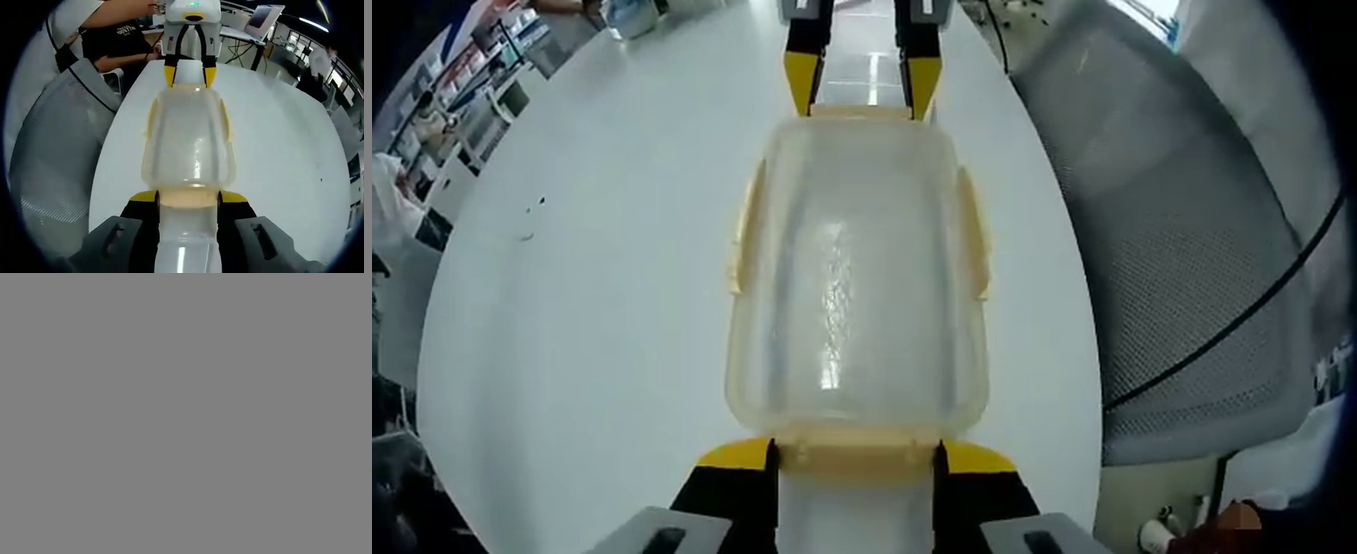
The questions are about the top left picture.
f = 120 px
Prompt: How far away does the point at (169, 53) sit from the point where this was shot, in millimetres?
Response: 160 mm.

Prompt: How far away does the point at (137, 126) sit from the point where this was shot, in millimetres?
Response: 235 mm.

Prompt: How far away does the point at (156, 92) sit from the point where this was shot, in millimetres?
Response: 294 mm.

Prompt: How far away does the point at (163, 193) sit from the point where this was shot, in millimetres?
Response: 109 mm.

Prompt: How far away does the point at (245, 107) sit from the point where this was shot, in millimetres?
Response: 279 mm.

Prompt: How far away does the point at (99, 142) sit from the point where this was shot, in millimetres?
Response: 231 mm.

